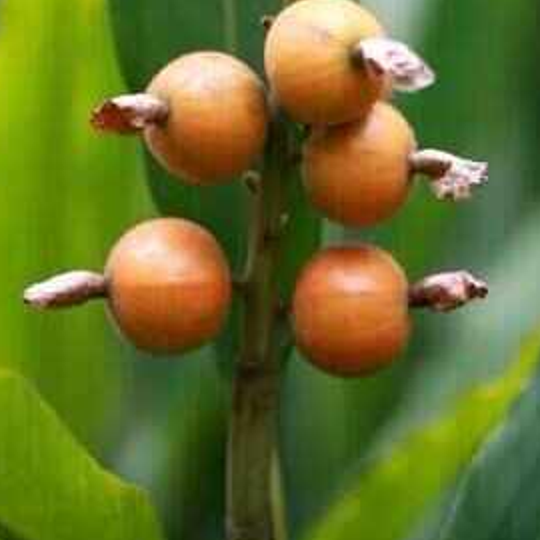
**Question:** whats closer to the camera the brown tip on fruit seen at 67,291 or the green leaf seen at 47,165
**Answer:** The brown tip on fruit.

**Question:** How far is the ripe fruit on stem seen at 153,287 from me, looking through this camera? (Unit: cm)
**Answer:** 36 centimetres.

**Question:** Tell me by how much the surface at 5,55 is farther from the camera than the fruit cluster seen at 237,125. (Unit: cm)
**Answer:** 14 centimetres.

**Question:** Need depth of the surface at 305,83 from the camera. (Unit: cm)
**Answer:** 36 centimetres.

**Question:** depth of the surface at 125,117
(Unit: cm)
**Answer:** 36 centimetres.

**Question:** Need depth of the surface at 23,405 from the camera. (Unit: cm)
**Answer:** 37 centimetres.

**Question:** Distance, the brown tip on fruit seen at 67,291 to the fruit cluster seen at 237,125? (Unit: cm)
**Answer:** 2 centimetres.

